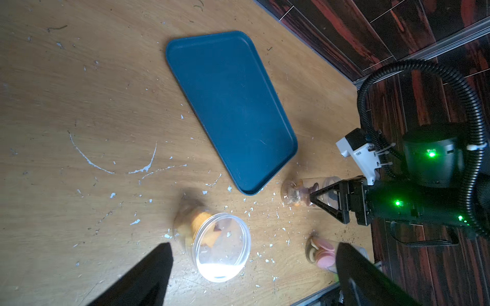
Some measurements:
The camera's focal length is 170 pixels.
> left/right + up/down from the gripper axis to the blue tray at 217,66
left by 7.1 centimeters; up by 8.1 centimeters
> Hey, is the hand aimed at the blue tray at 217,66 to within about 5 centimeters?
no
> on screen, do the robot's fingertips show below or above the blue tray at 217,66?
below
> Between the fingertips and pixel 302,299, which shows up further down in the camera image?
pixel 302,299
